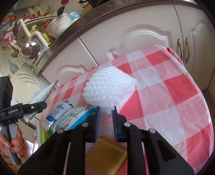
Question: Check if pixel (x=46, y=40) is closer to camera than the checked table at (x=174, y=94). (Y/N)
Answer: N

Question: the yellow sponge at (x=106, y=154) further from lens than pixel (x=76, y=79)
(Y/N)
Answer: N

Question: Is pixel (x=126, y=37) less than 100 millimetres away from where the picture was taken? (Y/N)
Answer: N

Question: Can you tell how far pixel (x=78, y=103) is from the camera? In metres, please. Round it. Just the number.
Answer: 0.22

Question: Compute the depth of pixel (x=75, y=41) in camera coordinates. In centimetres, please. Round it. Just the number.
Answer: 28

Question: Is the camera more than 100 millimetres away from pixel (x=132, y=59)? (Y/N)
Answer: Y

